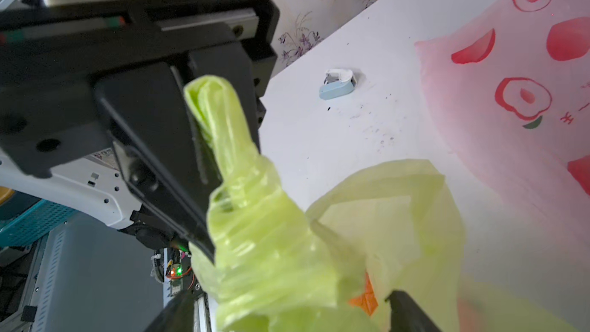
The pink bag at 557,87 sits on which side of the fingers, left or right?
right
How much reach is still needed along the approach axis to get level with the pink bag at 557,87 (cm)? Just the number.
28.8
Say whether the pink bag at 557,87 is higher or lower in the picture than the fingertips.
higher
